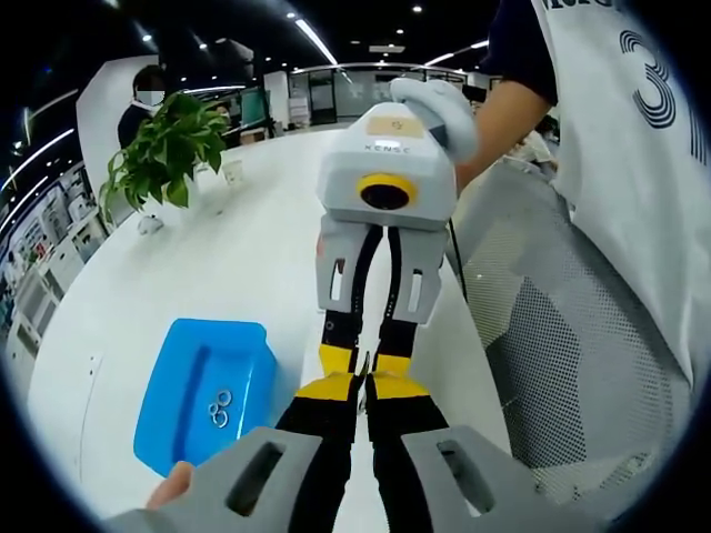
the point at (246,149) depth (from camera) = 1238 mm
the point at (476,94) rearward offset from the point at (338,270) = 3355 mm
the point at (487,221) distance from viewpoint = 299 mm
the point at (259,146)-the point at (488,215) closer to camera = The point at (488,215)
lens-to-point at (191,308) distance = 279 mm
